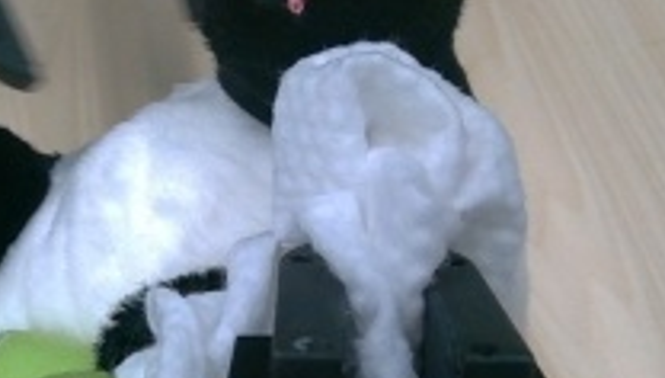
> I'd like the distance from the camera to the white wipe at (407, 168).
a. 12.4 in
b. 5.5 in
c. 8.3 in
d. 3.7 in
d. 3.7 in
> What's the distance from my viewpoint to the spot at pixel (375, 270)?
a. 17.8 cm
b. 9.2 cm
b. 9.2 cm
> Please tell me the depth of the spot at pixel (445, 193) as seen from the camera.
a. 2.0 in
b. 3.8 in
b. 3.8 in
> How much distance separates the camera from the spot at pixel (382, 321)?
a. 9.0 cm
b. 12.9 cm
a. 9.0 cm
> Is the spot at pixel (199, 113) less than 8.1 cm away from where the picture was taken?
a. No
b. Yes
a. No
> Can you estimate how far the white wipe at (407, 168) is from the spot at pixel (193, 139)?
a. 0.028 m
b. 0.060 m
b. 0.060 m
